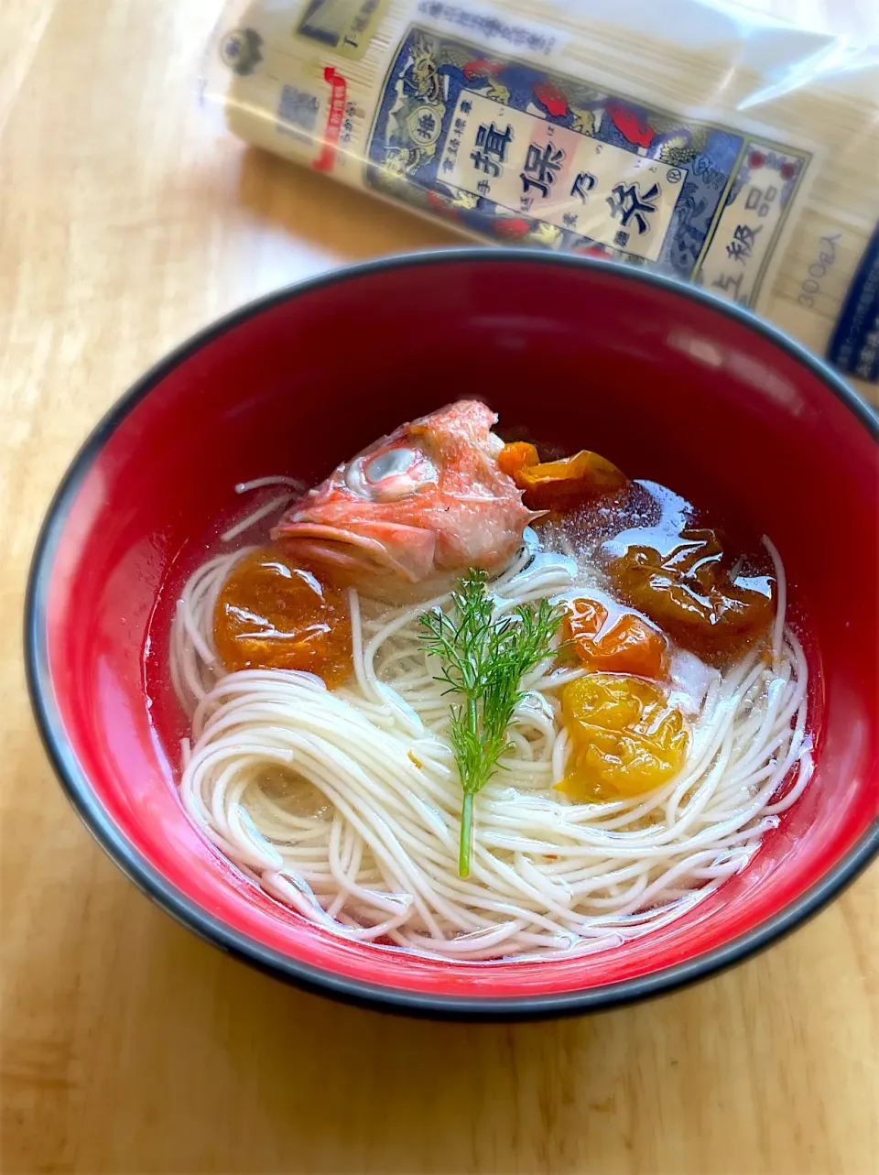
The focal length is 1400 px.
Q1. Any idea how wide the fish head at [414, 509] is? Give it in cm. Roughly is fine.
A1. 4 centimeters.

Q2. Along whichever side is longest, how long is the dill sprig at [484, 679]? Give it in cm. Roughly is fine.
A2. 7 centimeters.

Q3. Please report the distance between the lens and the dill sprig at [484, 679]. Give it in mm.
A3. 319 millimeters.

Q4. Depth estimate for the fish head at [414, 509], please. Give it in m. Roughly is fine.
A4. 0.33 meters.

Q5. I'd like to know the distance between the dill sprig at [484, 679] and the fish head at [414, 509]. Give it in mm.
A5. 45 millimeters.

